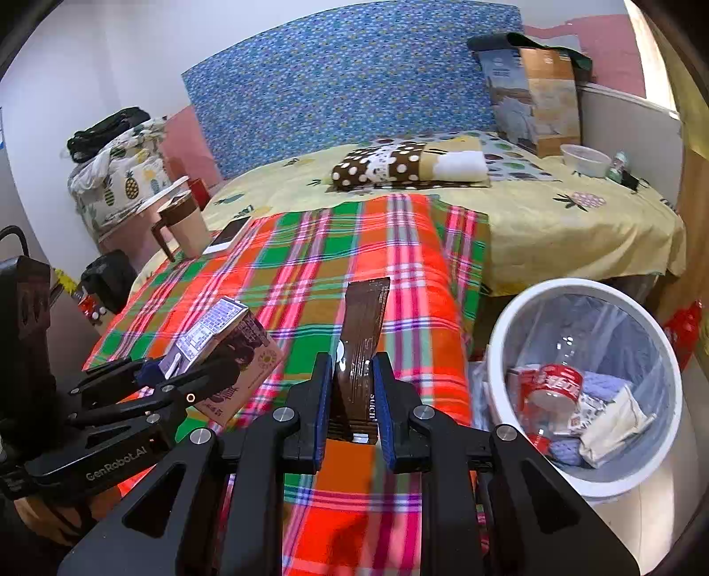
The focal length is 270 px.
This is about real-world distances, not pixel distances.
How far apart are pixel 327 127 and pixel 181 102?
3.120 ft

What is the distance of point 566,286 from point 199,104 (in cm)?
183.1

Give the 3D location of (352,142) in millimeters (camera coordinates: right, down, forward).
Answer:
(29, -814, 1302)

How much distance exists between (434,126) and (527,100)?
22.10 inches

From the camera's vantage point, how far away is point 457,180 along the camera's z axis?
0.675 metres

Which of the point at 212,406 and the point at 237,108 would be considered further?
the point at 237,108

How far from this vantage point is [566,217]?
468 mm

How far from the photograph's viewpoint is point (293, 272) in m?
0.375

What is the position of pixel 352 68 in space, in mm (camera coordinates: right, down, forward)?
(27, -1134, 1025)

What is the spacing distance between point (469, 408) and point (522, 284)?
50.6 cm

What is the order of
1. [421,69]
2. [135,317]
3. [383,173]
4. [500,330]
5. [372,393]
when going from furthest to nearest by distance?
1. [421,69]
2. [383,173]
3. [135,317]
4. [500,330]
5. [372,393]

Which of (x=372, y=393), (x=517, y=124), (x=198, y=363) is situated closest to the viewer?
(x=372, y=393)

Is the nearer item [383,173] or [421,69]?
[383,173]

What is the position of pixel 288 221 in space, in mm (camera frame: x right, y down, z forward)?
(-108, -135, 490)

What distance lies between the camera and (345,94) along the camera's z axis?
1.127 m

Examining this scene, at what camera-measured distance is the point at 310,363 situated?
24.9 cm

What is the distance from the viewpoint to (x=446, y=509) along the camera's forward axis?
42mm

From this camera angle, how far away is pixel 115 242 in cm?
96.3

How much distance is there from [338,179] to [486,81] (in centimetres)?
101.8

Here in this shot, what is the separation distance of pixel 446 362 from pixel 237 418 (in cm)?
19.1

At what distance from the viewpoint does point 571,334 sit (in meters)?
0.257

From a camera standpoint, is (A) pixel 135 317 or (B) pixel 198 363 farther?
(A) pixel 135 317

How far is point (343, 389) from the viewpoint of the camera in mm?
114
